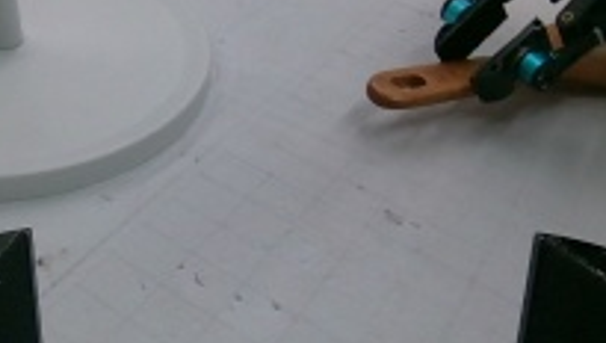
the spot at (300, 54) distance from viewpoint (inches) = 14.5
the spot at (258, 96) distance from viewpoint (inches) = 13.1
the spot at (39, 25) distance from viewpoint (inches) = 12.9
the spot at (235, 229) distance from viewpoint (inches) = 10.2
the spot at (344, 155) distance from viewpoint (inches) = 12.2
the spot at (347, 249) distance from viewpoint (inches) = 10.4
